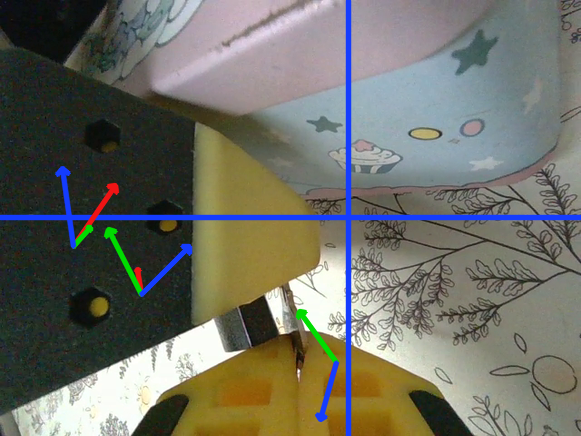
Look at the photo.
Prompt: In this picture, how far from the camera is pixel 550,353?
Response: 3.5 in

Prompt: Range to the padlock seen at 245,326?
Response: 3.1 in

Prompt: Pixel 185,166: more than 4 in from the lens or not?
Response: no

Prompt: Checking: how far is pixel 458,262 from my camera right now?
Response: 4.2 in

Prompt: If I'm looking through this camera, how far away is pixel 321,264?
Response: 5.5 in

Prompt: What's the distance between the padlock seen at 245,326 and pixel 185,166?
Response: 1.5 in

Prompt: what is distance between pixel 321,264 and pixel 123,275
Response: 3.7 in

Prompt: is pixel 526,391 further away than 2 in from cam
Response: yes

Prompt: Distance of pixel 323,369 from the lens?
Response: 2.8 in

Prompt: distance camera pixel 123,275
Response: 2.1 in

